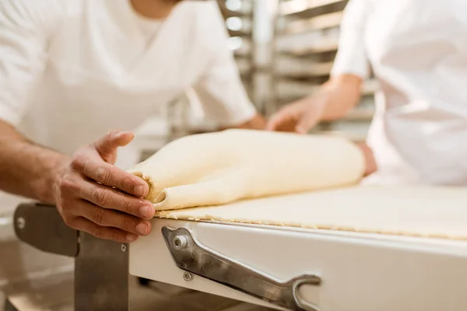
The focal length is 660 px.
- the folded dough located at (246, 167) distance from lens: 36 in
